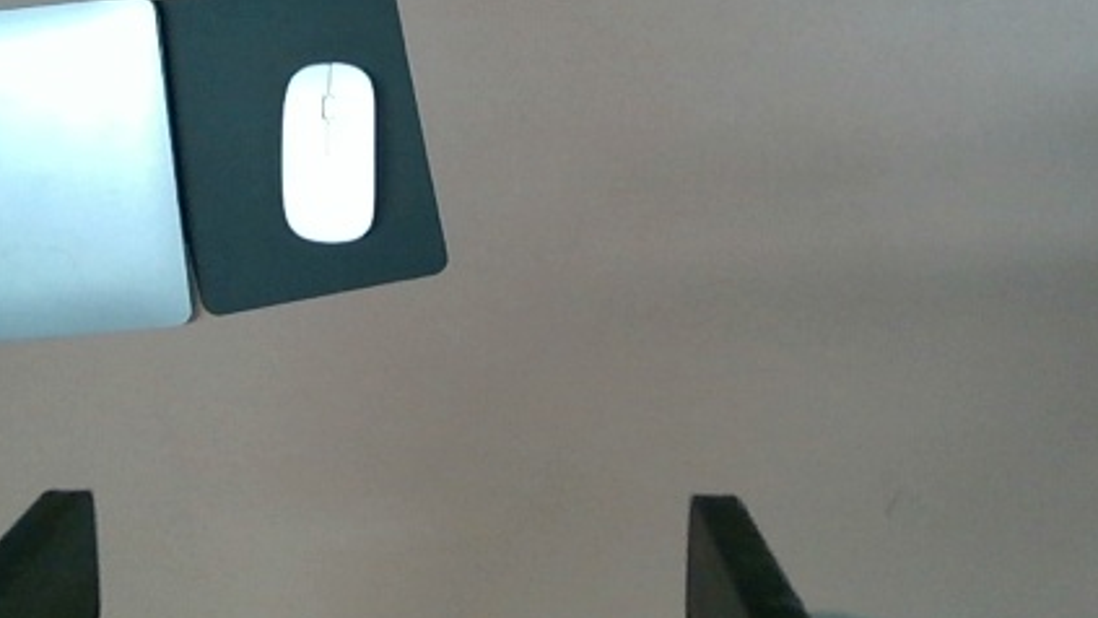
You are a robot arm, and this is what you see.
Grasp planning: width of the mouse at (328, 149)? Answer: 5.8cm
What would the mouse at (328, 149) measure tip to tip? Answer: 11.3cm
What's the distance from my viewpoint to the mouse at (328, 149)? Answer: 62.8cm
